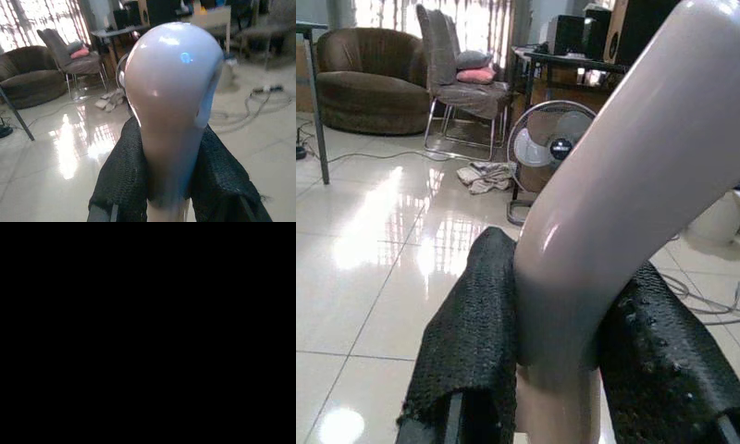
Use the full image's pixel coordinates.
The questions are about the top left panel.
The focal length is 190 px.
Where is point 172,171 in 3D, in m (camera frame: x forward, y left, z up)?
(0.063, -0.008, -0.020)

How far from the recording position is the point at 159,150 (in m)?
0.060

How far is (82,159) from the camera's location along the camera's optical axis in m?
1.179

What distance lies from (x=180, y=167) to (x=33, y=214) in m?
1.114

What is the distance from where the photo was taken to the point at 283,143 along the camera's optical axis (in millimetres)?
1005

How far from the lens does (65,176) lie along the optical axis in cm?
107.3

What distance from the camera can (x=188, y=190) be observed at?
0.253ft

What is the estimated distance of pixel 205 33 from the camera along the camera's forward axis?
0.071 metres

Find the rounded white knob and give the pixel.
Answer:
(171, 92)

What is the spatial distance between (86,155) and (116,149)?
1229 mm

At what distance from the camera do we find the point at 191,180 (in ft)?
0.244

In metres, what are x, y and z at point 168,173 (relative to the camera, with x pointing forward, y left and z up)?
(0.064, -0.006, -0.021)

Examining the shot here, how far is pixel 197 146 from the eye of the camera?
0.061m

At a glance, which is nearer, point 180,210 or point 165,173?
point 165,173
